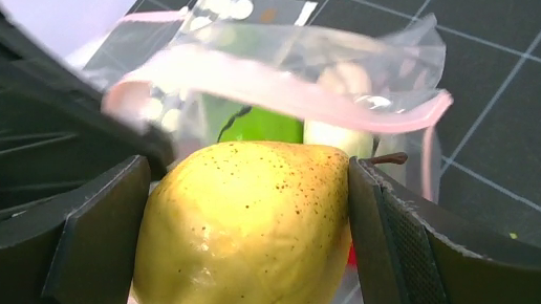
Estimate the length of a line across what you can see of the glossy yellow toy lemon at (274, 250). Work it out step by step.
Real size ~ 6.9 cm
Endpoints: (136, 250), (350, 250)
Size in pixels = 350 - 136 = 214 px
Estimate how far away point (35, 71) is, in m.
0.14
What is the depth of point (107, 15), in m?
0.69
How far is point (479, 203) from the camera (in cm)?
30.2
